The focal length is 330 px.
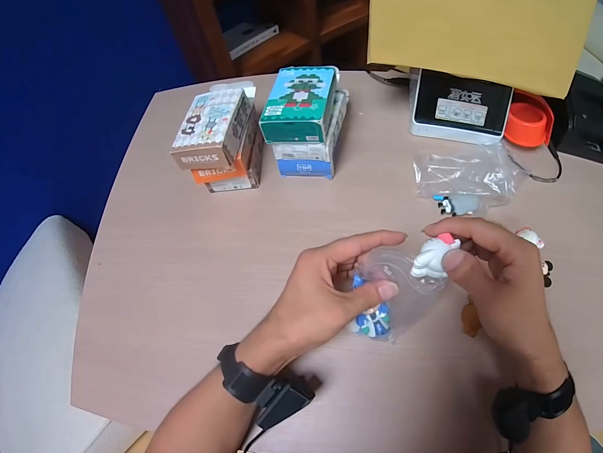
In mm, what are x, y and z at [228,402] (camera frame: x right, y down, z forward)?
(-77, 168, 289)

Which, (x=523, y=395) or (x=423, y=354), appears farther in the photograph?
(x=423, y=354)

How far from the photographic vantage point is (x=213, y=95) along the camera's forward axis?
0.436 metres

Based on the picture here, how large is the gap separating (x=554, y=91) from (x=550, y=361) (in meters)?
0.372

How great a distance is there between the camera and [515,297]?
208 mm

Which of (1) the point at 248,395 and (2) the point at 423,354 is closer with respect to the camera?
(1) the point at 248,395

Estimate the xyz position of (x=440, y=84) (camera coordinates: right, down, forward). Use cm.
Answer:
(19.5, -21.8, 43.1)

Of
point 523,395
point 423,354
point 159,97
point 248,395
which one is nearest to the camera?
point 523,395

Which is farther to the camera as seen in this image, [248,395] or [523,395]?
[248,395]

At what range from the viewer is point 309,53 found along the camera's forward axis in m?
1.135

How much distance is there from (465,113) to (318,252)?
342 mm

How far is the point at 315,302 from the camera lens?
0.288m

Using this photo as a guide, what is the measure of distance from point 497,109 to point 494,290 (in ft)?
1.145

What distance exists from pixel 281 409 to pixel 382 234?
204 mm

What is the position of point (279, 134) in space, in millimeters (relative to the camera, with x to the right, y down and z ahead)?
(-30, -116, 411)

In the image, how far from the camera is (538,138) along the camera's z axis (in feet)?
1.394

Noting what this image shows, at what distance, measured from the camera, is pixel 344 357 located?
0.379 metres

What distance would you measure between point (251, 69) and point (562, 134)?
99.2 centimetres

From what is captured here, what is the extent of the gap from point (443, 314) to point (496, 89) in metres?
0.341

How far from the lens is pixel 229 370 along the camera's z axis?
0.983 ft

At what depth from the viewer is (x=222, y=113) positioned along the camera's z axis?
417 mm

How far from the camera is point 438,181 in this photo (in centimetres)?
43.8

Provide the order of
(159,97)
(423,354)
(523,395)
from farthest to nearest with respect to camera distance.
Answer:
1. (159,97)
2. (423,354)
3. (523,395)
